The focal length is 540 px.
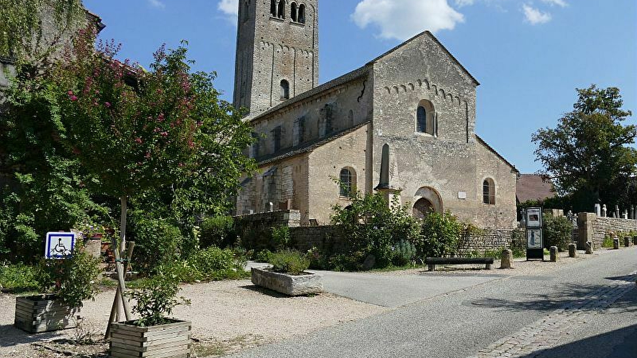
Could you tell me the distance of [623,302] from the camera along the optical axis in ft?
35.0

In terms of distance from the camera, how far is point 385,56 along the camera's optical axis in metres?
29.5

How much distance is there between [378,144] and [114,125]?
22271 millimetres

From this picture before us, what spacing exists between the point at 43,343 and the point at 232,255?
979 cm

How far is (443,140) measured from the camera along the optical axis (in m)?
31.0

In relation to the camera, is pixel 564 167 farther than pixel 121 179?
Yes

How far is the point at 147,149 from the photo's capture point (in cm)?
752

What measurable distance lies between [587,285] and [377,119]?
1720cm

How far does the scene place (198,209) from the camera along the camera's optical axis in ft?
59.0

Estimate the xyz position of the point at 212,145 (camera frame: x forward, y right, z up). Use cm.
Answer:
(1814, -359, 114)

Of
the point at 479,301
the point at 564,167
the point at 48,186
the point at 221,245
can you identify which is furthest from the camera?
the point at 564,167

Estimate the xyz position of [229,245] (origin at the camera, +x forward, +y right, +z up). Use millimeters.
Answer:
(25453, -4248, -3150)

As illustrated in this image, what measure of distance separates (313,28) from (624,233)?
32360 millimetres

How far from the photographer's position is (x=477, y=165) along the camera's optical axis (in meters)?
31.7

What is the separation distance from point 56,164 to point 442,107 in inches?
869

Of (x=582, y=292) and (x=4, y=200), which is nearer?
(x=582, y=292)

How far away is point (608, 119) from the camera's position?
42031 millimetres

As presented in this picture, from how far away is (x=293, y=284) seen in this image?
1184cm

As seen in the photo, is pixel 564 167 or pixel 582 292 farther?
pixel 564 167

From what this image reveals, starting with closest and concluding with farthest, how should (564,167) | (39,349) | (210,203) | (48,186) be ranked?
(39,349) → (48,186) → (210,203) → (564,167)

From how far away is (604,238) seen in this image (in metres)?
29.0

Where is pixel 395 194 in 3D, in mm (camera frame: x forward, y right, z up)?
(21125, 3023, -620)

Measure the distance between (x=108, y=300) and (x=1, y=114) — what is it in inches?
333
